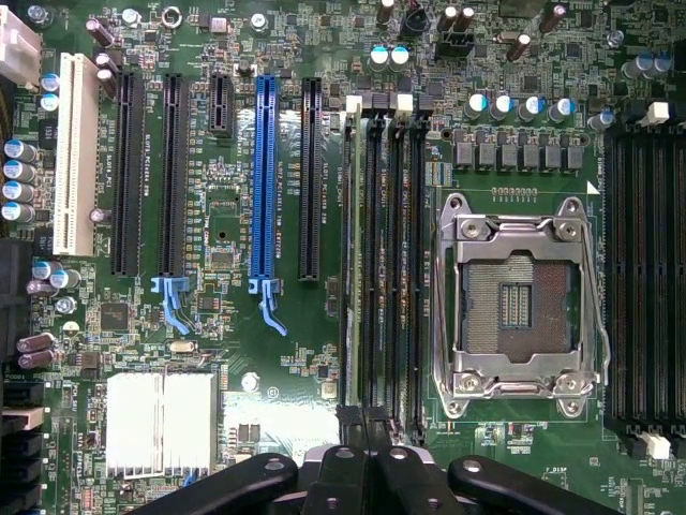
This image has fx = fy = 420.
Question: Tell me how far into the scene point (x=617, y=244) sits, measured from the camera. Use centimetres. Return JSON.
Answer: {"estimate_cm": 19.8}

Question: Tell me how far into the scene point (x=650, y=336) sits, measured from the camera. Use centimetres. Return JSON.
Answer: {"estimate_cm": 19.8}

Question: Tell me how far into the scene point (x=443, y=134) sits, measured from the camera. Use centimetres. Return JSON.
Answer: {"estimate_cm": 19.9}

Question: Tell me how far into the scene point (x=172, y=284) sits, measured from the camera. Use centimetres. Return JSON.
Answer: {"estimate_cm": 17.8}

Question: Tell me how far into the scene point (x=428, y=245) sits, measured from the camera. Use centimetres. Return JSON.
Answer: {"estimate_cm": 19.6}

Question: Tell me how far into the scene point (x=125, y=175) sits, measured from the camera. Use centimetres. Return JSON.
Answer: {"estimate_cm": 18.5}

